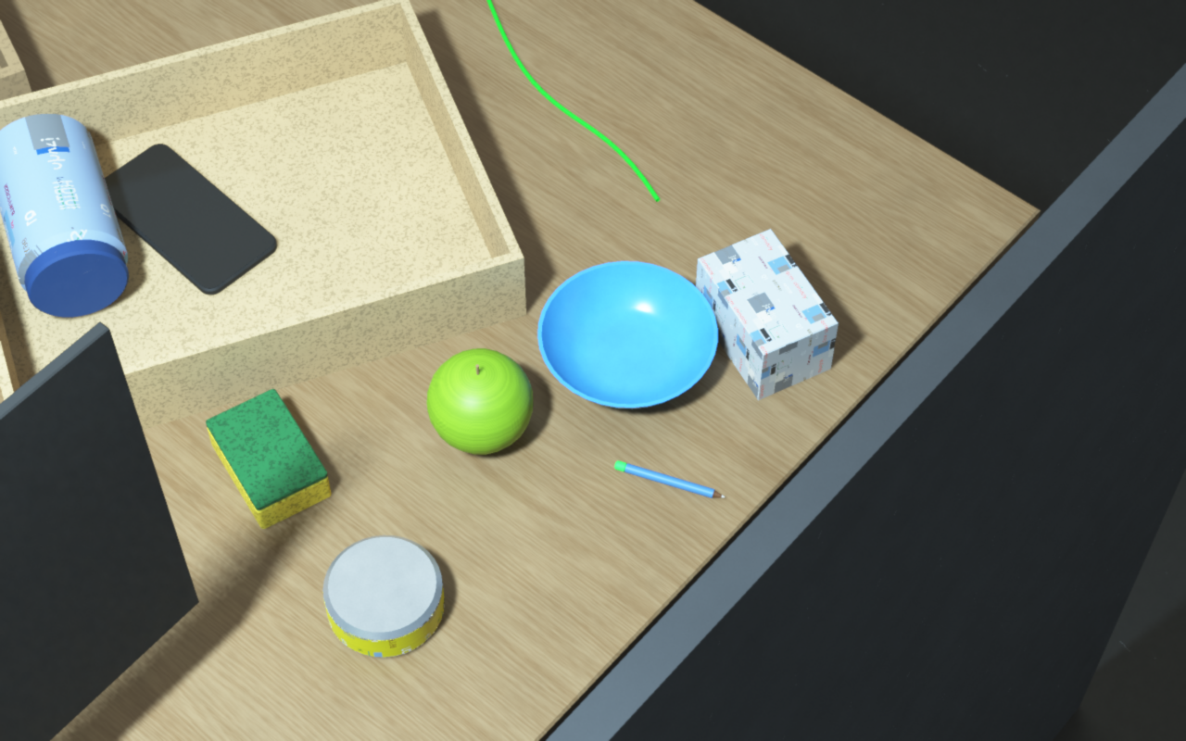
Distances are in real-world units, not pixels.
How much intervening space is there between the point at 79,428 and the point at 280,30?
2.086 feet

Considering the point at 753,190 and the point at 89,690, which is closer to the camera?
the point at 89,690

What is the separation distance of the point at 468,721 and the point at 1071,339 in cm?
53.4

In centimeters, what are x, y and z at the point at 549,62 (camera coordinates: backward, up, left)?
(-180.8, 26.9, 3.8)

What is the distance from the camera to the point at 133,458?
4.072 feet

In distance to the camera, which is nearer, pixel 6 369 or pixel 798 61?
pixel 6 369

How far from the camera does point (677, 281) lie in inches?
64.26

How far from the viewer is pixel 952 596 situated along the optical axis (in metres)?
1.298

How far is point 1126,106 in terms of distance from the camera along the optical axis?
8.891 feet

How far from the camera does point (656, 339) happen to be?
163.5 centimetres

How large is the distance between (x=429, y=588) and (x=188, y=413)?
0.855 feet

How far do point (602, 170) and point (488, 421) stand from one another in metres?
0.308

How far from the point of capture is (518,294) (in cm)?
162.6

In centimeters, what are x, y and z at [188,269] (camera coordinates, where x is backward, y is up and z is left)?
(-166.5, 8.2, 32.5)

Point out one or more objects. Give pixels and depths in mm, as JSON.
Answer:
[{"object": "phone", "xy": [187, 219], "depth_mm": 1694}]

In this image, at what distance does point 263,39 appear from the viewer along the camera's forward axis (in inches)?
67.80

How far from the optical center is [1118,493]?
5.255 ft

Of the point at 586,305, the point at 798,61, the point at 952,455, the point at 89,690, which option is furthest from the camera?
the point at 798,61
